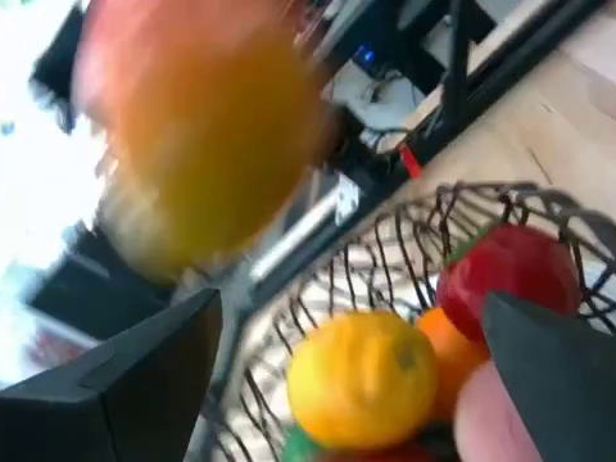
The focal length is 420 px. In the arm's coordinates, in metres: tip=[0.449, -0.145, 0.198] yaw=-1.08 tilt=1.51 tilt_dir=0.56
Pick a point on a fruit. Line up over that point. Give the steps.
Fruit: pixel (392, 385)
Where the gripper would land: below the image
Offset right in the image ~ -0.047 m
Offset up in the image ~ 0.066 m
Image right, in the arm's axes = (cos(yaw), sin(yaw)) = (cos(-1.08), sin(-1.08)) = (0.471, -0.882)
Image up, in the arm's axes = (-sin(yaw), cos(yaw)) = (0.882, 0.471)
Move = offset right * image right + offset up * image up = -0.047 * (0.471, -0.882) + 0.066 * (0.882, 0.471) = (0.036, 0.073) m
Target = tip + move = (0.449, -0.145) + (0.036, 0.073) = (0.485, -0.072) m
Length of the move = sqrt(0.036**2 + 0.073**2) = 0.081 m
Lined up before moving (within 0.02 m)? 0.081 >= 0.02, so no
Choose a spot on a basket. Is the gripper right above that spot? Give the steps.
Basket: pixel (377, 273)
Where the gripper would land: below the image
Offset right in the image ~ -0.101 m
Offset up in the image ~ 0.373 m
Image right, in the arm's axes = (cos(yaw), sin(yaw)) = (cos(-1.08), sin(-1.08)) = (0.471, -0.882)
Image up, in the arm's axes = (-sin(yaw), cos(yaw)) = (0.882, 0.471)
Move = offset right * image right + offset up * image up = -0.101 * (0.471, -0.882) + 0.373 * (0.882, 0.471) = (0.281, 0.265) m
Target = tip + move = (0.449, -0.145) + (0.281, 0.265) = (0.730, 0.120) m
Length of the move = sqrt(0.281**2 + 0.265**2) = 0.386 m
Lined up (within 0.02 m)? 0.386 >= 0.02, so no
